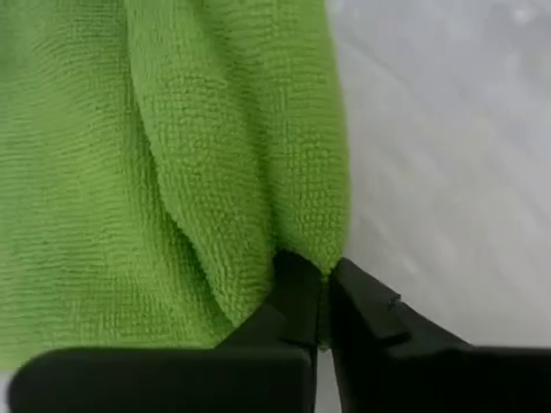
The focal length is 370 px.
What's the distance from my viewpoint to the towel @ (304, 247)? Tell me briefly.
Approximately 9.8 cm.
Depth to the surface at (533, 218), please. Tell me briefly.
Roughly 10.3 cm.
The surface at (450, 334) vs the surface at (21, 134): is the first one nearer the camera?
Yep.
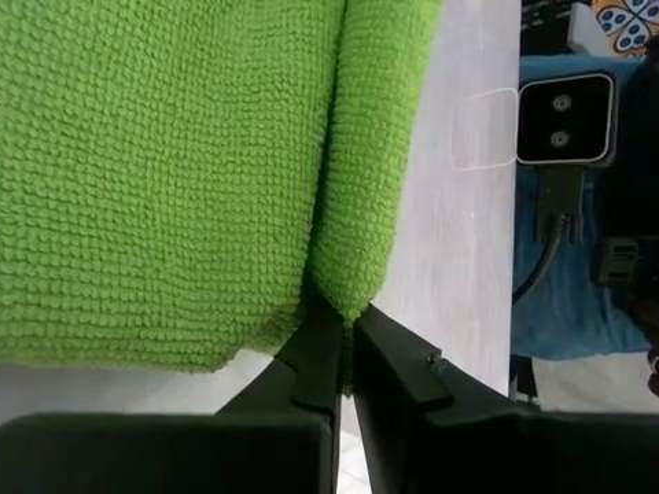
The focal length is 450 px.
What's the distance from my viewpoint to the towel @ (135, 180)? Tell me briefly.
Approximately 8.6 cm.
Depth to the surface at (466, 58), please. Tell me briefly.
Roughly 19.1 cm.
The surface at (466, 271) vs the surface at (140, 238): is the first one nearer the camera?
Nope.
